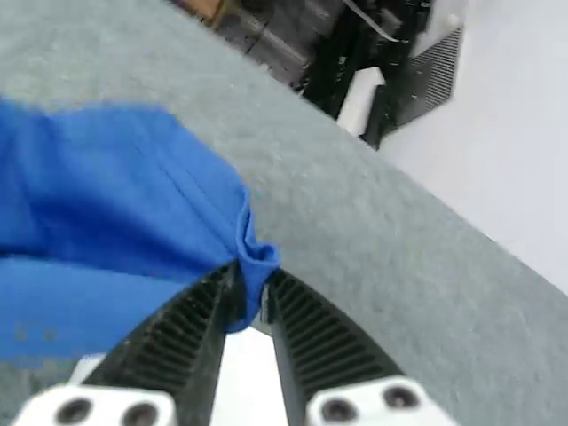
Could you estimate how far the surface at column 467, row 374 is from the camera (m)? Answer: 0.358
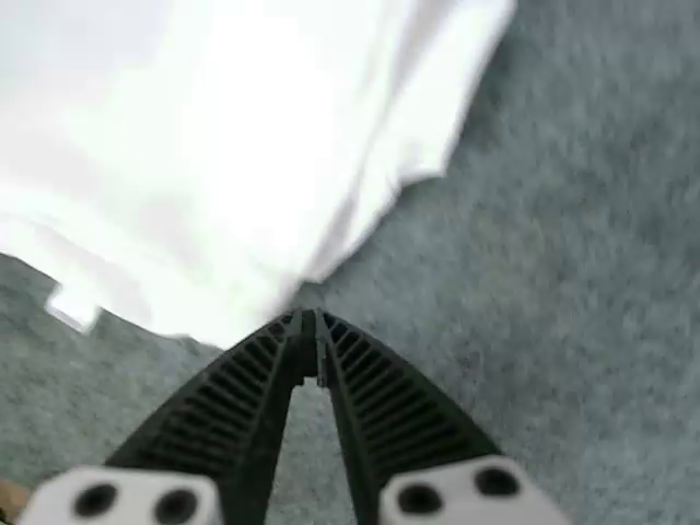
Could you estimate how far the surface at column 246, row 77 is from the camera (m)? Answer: 0.156
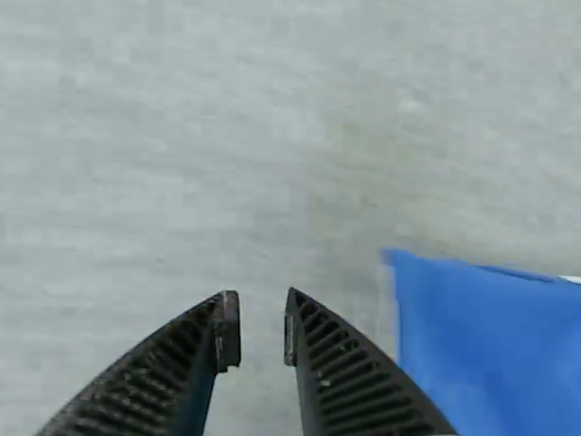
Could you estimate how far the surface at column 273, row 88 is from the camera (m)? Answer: 0.277
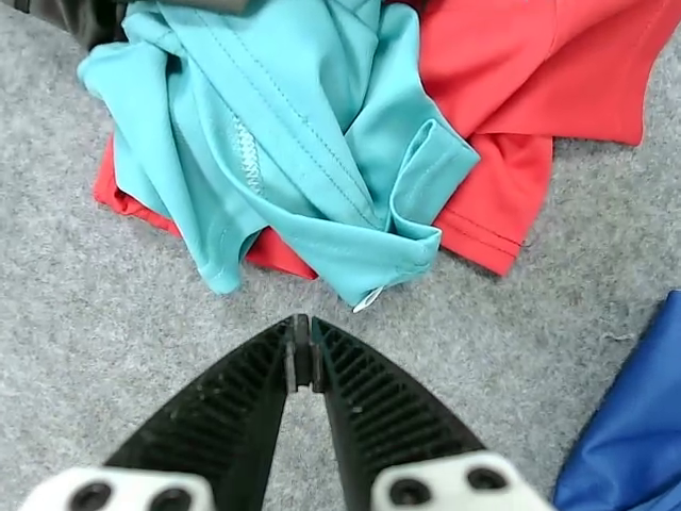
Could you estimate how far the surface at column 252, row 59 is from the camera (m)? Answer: 0.169
